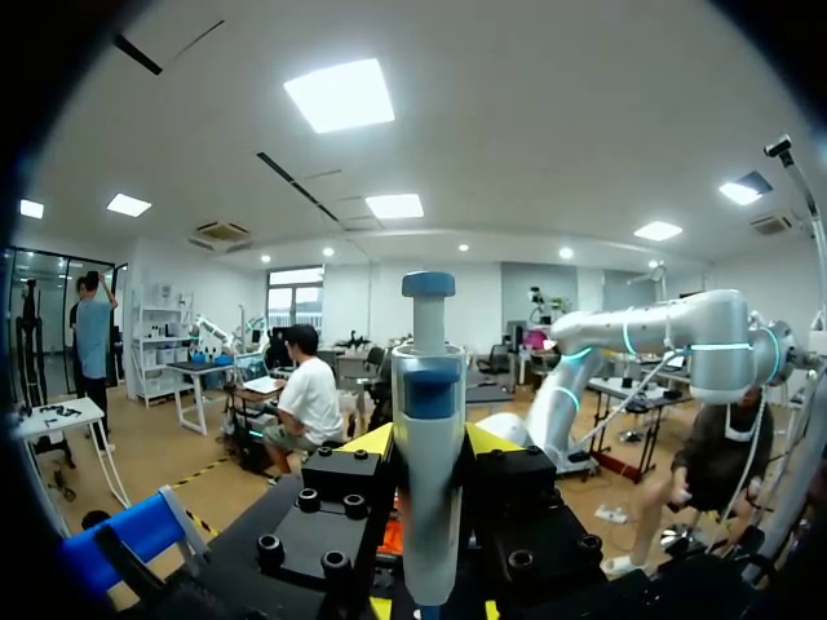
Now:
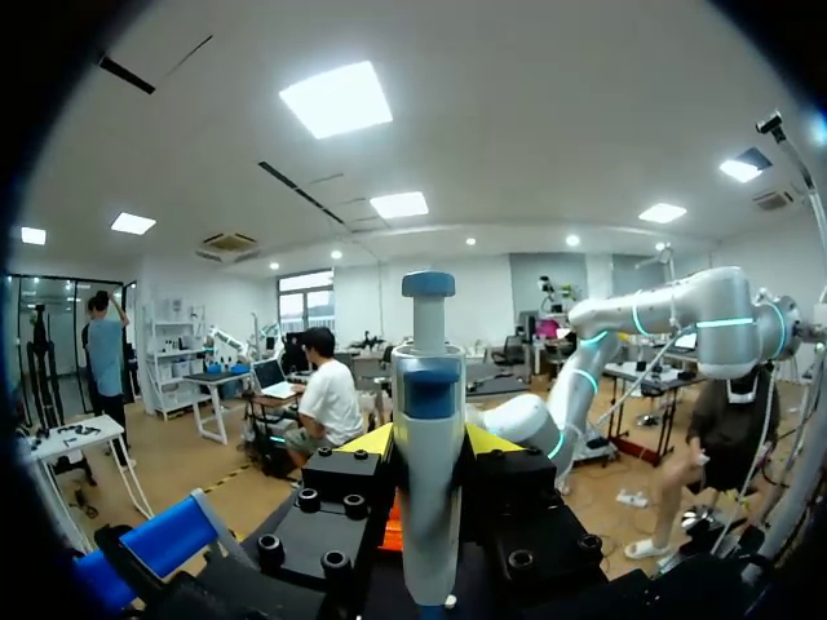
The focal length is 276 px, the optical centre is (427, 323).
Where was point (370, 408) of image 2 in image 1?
[351, 409]
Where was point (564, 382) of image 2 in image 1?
[544, 399]
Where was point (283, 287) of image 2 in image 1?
[273, 280]
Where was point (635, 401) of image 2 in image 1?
[619, 416]
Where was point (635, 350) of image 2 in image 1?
[621, 366]
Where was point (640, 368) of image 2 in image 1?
[626, 385]
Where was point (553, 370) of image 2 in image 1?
[538, 381]
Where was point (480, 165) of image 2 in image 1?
[478, 172]
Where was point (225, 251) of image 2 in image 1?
[218, 240]
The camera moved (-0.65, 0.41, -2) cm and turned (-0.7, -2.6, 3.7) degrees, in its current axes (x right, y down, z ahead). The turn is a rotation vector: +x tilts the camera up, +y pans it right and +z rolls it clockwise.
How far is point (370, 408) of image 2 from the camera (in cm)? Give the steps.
Match in image 1: (351, 409)
Lens distortion: small
With the camera's turn undone = (351, 409) rotated by (0.7, 2.6, -3.7) degrees = (370, 409)
Disparity in y = 409 - 408 = 1 px, too small to triangulate
Depth ~ 369.3 cm
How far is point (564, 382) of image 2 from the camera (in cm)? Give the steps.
Match in image 1: (544, 399)
Lens distortion: too large to triangulate
Depth ~ 56.2 cm
